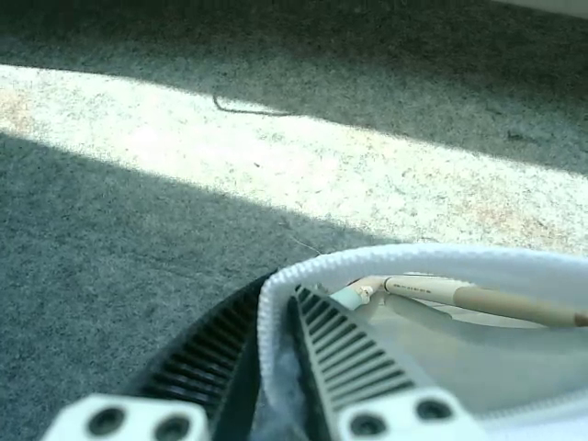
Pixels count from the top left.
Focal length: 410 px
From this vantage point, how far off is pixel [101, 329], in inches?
Somewhere near 10.5 inches.
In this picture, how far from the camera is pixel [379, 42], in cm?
It's roughly 33.1 centimetres from the lens.
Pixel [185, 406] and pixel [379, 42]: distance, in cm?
Around 32.0 centimetres.
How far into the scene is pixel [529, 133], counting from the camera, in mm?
Depth: 314 millimetres.
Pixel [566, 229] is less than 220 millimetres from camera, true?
No
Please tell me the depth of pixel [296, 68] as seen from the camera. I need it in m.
0.322 metres or so.
